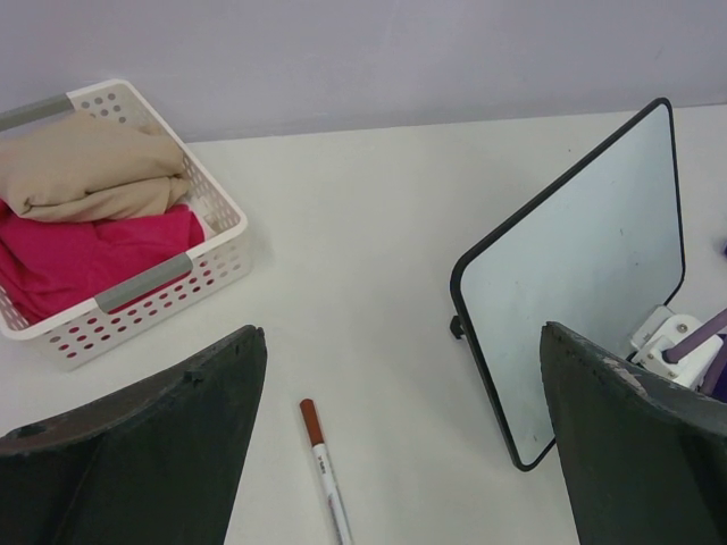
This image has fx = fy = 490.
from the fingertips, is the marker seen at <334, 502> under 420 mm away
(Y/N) Y
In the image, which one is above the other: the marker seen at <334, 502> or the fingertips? the fingertips
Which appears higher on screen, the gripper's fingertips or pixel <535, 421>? the gripper's fingertips
